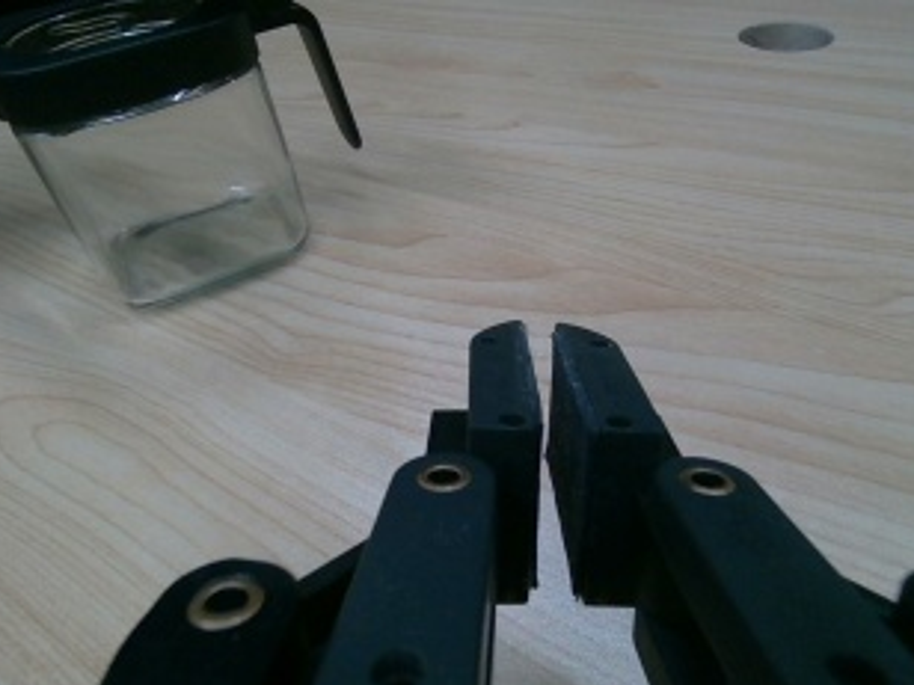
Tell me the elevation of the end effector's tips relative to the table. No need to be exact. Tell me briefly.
The tips are 5 centimetres up.
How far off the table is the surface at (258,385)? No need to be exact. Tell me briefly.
Its height is 0 centimetres.
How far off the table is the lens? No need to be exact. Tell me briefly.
The camera is at 13 centimetres.
